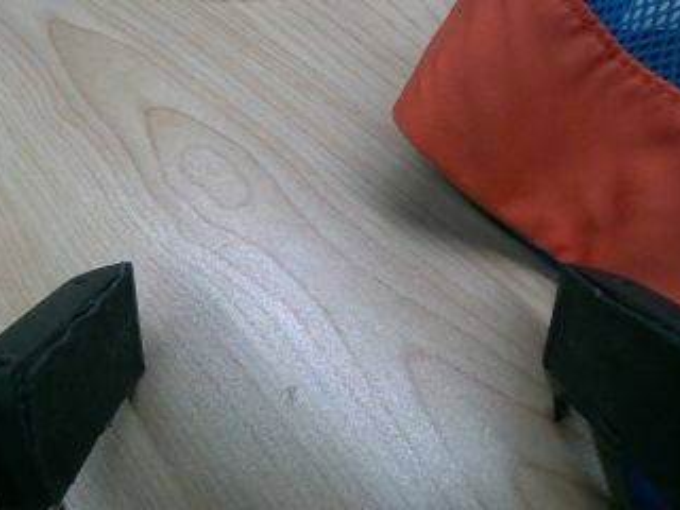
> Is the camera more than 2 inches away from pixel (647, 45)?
Yes
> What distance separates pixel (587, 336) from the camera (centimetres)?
8 centimetres
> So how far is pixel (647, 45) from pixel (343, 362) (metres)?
0.08 metres
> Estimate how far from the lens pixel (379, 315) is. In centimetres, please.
10 centimetres
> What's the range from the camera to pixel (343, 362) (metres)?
0.10 metres
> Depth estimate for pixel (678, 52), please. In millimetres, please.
88 millimetres
